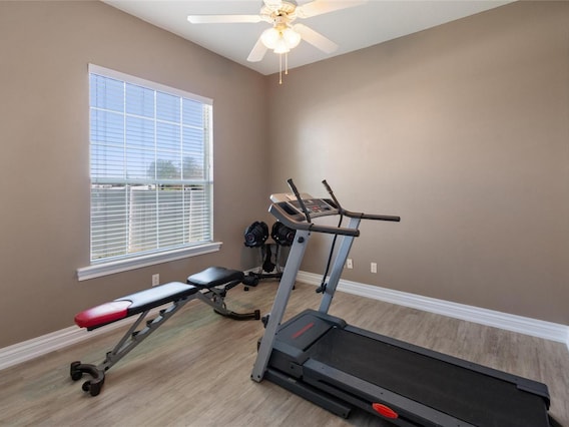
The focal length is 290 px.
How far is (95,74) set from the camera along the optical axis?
108 inches

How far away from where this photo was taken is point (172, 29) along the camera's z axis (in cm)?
323

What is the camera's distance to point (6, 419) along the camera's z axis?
179 cm

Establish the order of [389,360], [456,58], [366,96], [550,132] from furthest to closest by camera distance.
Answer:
1. [366,96]
2. [456,58]
3. [550,132]
4. [389,360]

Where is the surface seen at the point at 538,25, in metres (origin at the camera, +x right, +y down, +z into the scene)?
(2.25, -1.66, 2.51)

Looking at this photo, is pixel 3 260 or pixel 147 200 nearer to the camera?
pixel 3 260

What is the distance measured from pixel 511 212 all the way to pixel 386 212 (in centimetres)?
121

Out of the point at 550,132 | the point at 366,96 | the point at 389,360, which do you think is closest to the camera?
the point at 389,360

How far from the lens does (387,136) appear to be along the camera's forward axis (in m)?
3.43

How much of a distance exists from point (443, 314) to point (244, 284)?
2374 mm

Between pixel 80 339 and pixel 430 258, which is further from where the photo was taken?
pixel 430 258

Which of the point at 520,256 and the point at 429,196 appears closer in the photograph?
the point at 520,256

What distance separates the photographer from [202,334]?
2.74m

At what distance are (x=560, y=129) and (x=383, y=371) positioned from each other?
2540mm

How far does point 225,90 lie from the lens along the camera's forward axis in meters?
3.93

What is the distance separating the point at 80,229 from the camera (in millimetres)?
2689

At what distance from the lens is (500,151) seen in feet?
8.95

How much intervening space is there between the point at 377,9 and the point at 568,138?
205 centimetres

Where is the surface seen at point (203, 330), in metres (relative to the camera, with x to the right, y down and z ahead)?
(-0.75, 1.10, 2.81)

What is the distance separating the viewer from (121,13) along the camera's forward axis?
9.48 ft

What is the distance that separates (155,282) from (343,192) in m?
2.46

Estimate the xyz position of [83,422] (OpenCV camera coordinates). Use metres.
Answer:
(-1.16, 1.21, 1.75)

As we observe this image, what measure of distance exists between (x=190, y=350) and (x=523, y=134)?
351cm
